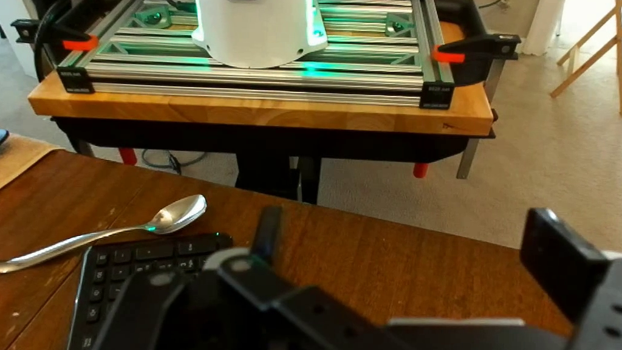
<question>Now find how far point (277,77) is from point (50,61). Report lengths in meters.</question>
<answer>Approximately 0.322 meters</answer>
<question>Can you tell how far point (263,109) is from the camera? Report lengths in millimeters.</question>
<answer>Approximately 571 millimeters</answer>
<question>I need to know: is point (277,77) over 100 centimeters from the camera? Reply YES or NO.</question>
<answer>NO</answer>
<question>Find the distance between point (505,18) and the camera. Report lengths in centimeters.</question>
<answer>Approximately 224.7 centimeters</answer>
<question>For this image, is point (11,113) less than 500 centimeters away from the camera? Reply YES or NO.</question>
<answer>YES</answer>
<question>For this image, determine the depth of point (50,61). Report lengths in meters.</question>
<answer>Approximately 0.617 meters</answer>
